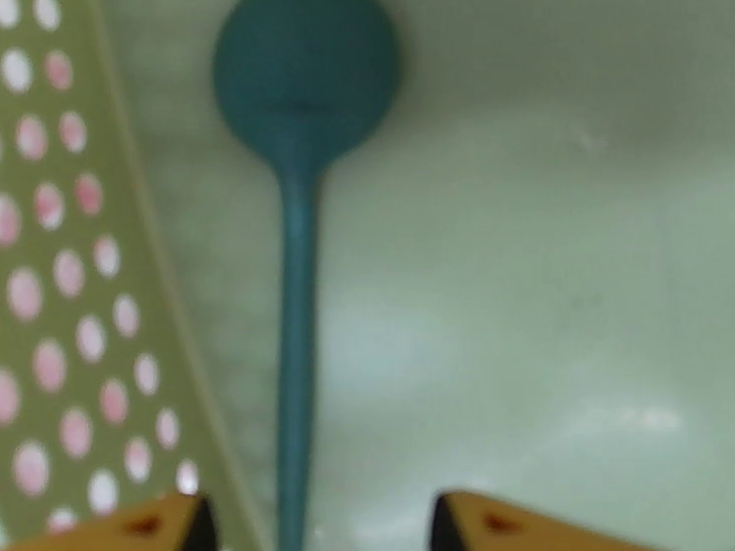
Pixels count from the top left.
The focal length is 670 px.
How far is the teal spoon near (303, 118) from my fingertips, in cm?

8.2 cm

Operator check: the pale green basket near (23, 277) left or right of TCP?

left

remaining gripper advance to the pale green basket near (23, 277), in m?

0.042 m

